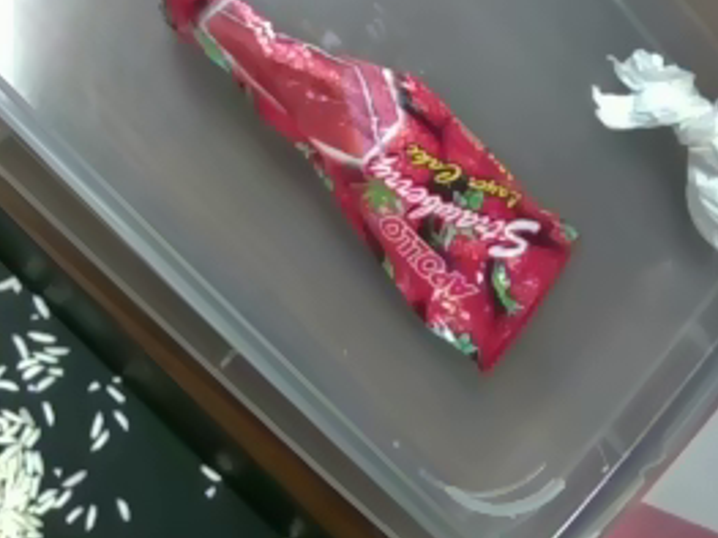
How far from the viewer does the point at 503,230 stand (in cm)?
26.1

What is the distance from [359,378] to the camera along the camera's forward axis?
0.850 ft

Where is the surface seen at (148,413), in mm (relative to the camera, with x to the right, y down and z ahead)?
(-57, 40, 245)

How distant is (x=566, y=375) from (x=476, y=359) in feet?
0.128

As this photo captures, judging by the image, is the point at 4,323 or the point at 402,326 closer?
the point at 4,323

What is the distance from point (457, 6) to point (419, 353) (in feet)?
0.353

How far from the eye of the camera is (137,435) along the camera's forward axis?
0.244m

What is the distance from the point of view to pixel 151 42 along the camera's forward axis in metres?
0.255

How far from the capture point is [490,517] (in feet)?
0.864

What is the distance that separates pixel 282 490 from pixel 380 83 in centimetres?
11.8

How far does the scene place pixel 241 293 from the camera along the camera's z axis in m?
0.254

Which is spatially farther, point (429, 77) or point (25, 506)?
point (429, 77)

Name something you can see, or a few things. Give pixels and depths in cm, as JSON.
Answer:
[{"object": "red snack wrapper", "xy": [380, 167], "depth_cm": 25.6}]

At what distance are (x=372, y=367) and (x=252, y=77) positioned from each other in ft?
0.289

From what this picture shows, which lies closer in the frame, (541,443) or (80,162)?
(80,162)

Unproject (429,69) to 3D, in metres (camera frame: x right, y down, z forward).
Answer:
(0.022, -0.060, 0.273)

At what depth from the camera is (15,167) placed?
0.788ft

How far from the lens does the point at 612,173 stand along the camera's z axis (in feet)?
0.933
